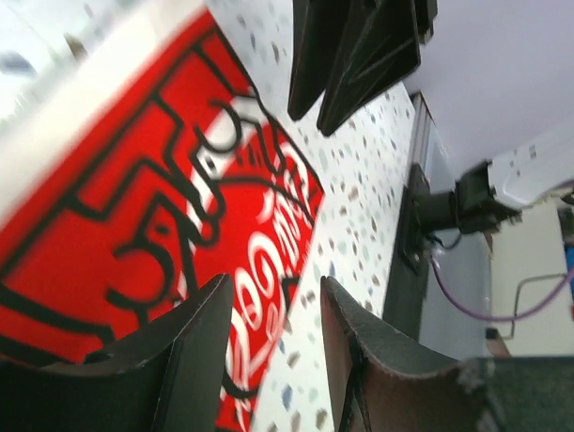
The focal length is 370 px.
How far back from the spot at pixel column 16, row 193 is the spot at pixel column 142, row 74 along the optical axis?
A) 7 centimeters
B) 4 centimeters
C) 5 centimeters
C) 5 centimeters

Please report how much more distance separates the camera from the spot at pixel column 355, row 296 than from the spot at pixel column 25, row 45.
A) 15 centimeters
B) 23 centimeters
B) 23 centimeters

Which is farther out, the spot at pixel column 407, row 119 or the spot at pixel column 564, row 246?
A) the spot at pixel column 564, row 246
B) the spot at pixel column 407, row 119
A) the spot at pixel column 564, row 246

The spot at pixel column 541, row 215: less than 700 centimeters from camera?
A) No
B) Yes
B) Yes

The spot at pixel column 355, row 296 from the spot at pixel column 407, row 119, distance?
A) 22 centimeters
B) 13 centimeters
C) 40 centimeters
C) 40 centimeters

